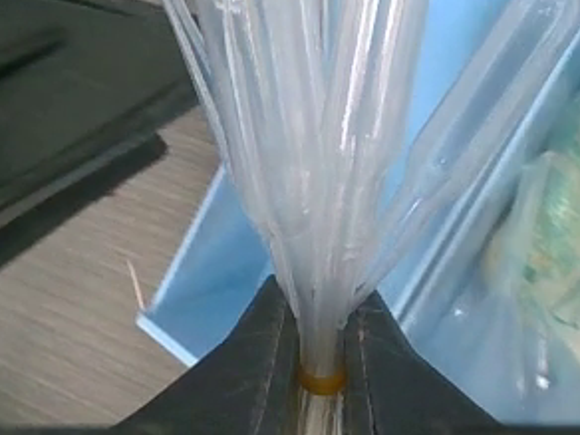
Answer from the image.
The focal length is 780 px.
The spot at (197, 338) appears at a camera distance of 26.2 cm.
The spot at (553, 237) appears at a camera distance of 24.2 cm.
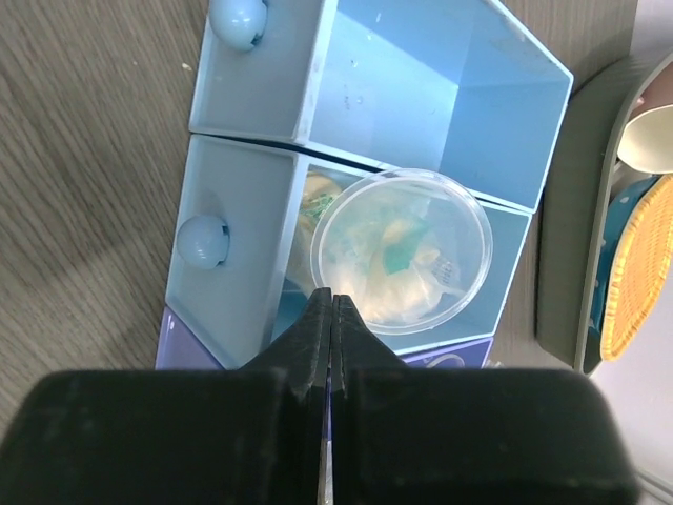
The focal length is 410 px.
The spot at (253, 268) appears at a camera distance of 12.7 cm.
The spot at (233, 253) appears at a camera distance of 13.8 cm.
